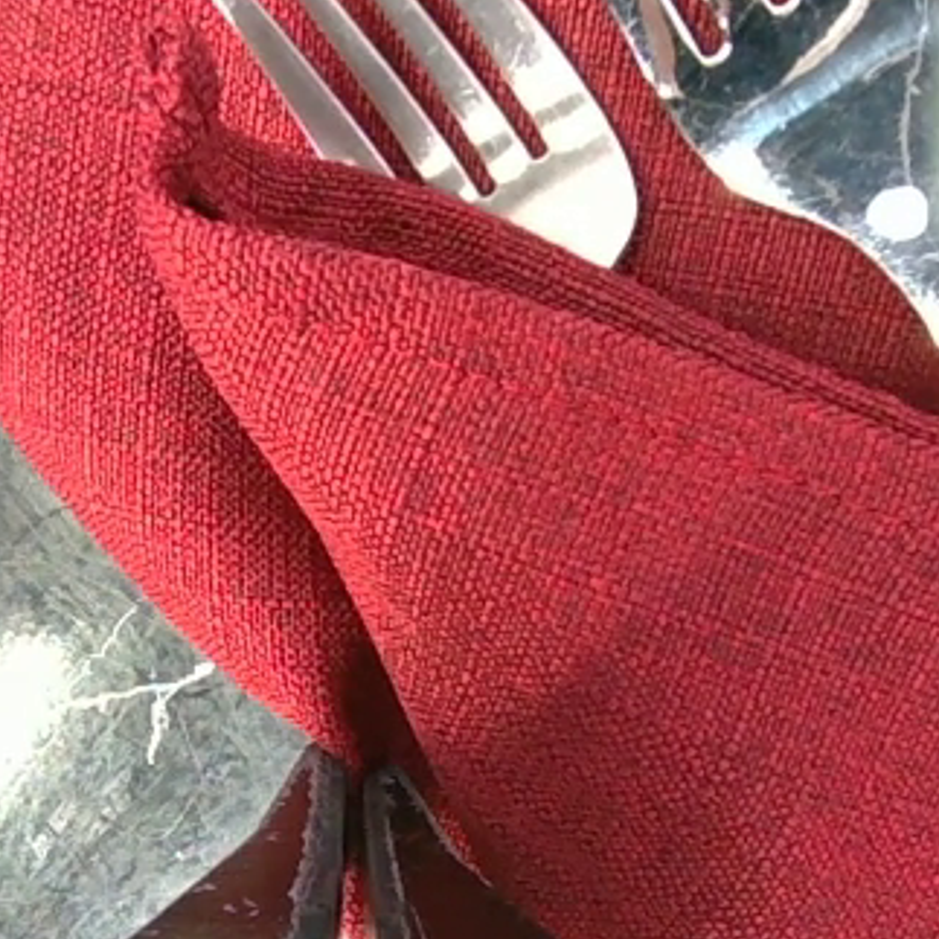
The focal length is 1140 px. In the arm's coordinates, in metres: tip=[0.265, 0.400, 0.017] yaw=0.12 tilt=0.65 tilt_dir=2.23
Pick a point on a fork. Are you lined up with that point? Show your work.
Fork: at (821, 103)
Going straight down, the gripper lands at: (361, 772)
Offset right in the image ≈ 0.049 m
Offset up in the image ≈ 0.080 m
Image right, in the arm's axes = (cos(yaw), sin(yaw)) = (cos(0.12), sin(0.12)) = (0.993, 0.120)
Image up, in the arm's axes = (-sin(yaw), cos(yaw)) = (-0.120, 0.993)
Move = offset right × image right + offset up × image up = 0.049 × (0.993, 0.120) + 0.080 × (-0.120, 0.993) = (0.039, 0.085) m
Goal = tip + move = (0.265, 0.400) + (0.039, 0.085) = (0.304, 0.485) m
Length of the move = √(0.039² + 0.085²) = 0.094 m
Lined up (within 0.02 m)? 0.094 ≥ 0.02, so no
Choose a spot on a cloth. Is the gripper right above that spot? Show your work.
Cloth: at (789, 681)
Going straight down, the gripper lands at: (361, 772)
Offset right in the image ≈ 0.051 m
Offset up in the image ≈ 0.025 m
Image right, in the arm's axes = (cos(yaw), sin(yaw)) = (cos(0.12), sin(0.12)) = (0.993, 0.120)
Image up, in the arm's axes = (-sin(yaw), cos(yaw)) = (-0.120, 0.993)
Move = offset right × image right + offset up × image up = 0.051 × (0.993, 0.120) + 0.025 × (-0.120, 0.993) = (0.048, 0.031) m
Goal = tip + move = (0.265, 0.400) + (0.048, 0.031) = (0.313, 0.431) m
Length of the move = √(0.048² + 0.031²) = 0.057 m
Lined up (within 0.02 m)? 0.057 ≥ 0.02, so no
